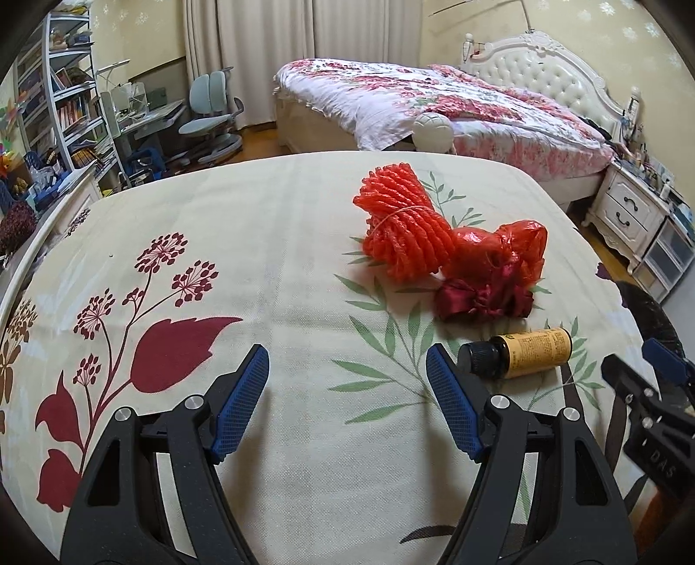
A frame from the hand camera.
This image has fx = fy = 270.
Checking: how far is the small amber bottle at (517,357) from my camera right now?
approx. 11.0cm
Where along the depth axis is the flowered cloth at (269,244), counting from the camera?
approx. 19.7cm
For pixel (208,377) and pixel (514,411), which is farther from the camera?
pixel (208,377)
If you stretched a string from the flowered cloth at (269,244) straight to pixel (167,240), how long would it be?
approx. 11.0cm
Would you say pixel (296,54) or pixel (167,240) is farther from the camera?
pixel (296,54)
